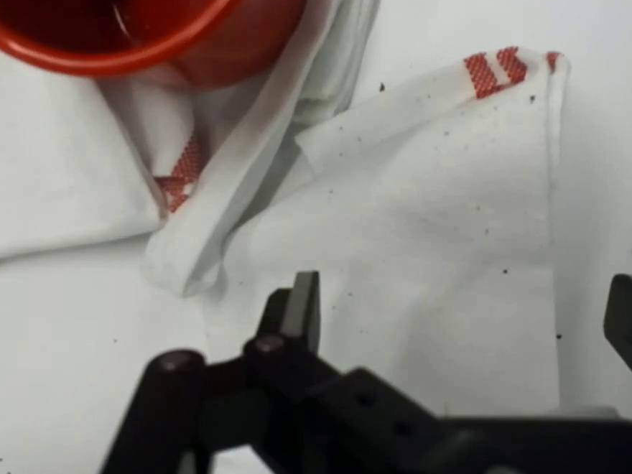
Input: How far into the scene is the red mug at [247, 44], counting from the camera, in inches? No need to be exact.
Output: 6 in
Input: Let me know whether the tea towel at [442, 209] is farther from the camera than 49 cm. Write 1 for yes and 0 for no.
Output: 0
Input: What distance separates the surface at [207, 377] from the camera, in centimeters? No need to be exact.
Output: 11 cm
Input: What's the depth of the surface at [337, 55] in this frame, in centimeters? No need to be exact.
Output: 20 cm
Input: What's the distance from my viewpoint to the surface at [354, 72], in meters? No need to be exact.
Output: 0.21 m
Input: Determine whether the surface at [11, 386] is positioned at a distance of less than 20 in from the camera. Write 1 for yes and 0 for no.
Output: 1
